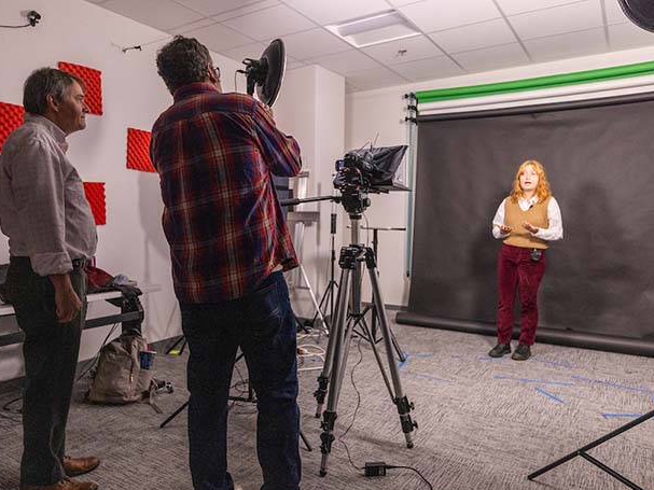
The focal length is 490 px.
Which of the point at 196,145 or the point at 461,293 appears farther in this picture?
the point at 461,293

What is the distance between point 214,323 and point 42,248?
636mm

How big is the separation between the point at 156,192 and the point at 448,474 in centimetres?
296

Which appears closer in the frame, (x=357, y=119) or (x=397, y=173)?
(x=397, y=173)

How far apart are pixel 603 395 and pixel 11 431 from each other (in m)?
3.35

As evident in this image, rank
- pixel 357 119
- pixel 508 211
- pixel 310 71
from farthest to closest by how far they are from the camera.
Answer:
pixel 357 119 → pixel 310 71 → pixel 508 211

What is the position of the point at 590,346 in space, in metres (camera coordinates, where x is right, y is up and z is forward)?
(2.16, -0.84, 4.14)

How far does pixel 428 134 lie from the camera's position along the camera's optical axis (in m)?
5.23

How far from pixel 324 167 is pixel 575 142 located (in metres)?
2.30

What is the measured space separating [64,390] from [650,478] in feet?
7.65

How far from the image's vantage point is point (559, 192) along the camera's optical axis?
4585 mm

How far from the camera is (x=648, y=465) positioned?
2.17m

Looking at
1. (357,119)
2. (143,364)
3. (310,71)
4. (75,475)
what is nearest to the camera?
(75,475)

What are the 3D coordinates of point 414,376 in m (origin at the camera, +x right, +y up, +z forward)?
(0.59, -0.90, 3.37)

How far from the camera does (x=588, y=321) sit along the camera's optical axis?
14.5 ft

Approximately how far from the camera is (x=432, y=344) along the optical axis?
426 centimetres

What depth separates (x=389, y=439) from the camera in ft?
7.68

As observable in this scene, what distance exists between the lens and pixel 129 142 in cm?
366

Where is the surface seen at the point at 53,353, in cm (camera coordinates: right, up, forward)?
(-95, -38, 162)

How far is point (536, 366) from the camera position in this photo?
145 inches

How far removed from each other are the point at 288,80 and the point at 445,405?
352 cm

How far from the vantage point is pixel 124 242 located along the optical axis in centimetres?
362

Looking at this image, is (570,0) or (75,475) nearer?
(75,475)
